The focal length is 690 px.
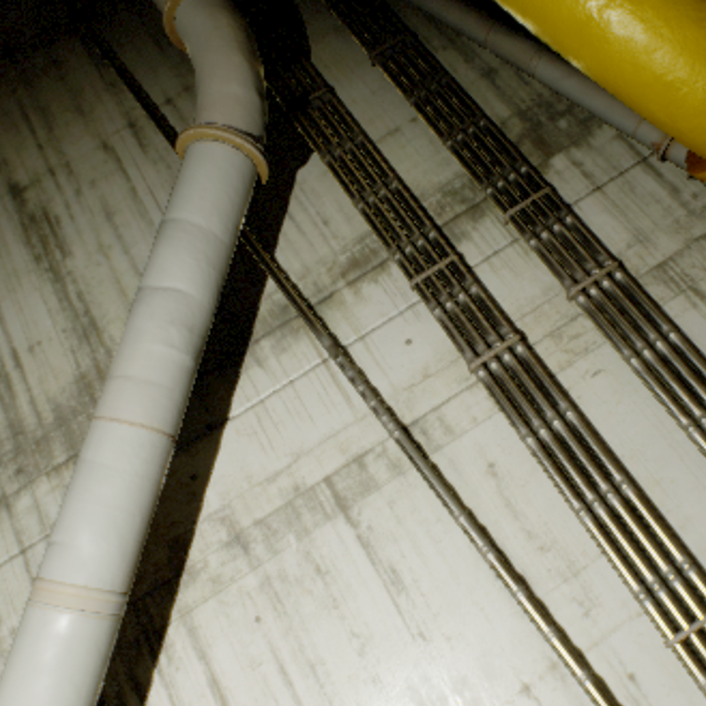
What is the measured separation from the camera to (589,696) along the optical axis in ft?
12.8

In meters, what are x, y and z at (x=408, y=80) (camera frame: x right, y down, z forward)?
(0.51, -2.39, 6.08)

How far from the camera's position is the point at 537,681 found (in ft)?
13.5

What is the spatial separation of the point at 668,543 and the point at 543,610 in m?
0.89

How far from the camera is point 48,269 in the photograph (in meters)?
6.43

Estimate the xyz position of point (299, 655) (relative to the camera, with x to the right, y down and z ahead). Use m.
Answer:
(-0.34, 2.01, 4.56)

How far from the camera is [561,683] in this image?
4075 millimetres

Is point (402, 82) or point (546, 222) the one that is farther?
point (402, 82)

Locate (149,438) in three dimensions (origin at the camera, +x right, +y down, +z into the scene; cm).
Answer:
(-117, 51, 411)

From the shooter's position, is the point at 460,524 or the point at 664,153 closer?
the point at 460,524

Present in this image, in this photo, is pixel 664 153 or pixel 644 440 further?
pixel 664 153

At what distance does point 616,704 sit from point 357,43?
5.89m

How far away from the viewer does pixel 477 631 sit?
4316 millimetres

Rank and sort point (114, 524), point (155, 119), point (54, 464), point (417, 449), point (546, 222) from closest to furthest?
point (114, 524), point (417, 449), point (546, 222), point (54, 464), point (155, 119)

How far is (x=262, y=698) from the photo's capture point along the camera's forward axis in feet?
14.8

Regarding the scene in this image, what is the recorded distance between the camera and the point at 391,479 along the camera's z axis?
4.85 m

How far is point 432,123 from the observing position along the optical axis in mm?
5816

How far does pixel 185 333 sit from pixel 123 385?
1.57 ft

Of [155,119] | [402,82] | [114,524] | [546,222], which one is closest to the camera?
[114,524]

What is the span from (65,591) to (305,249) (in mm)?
3154

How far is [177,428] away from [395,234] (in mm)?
2311

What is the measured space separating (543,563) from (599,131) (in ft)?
11.5

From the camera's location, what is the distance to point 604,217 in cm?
522
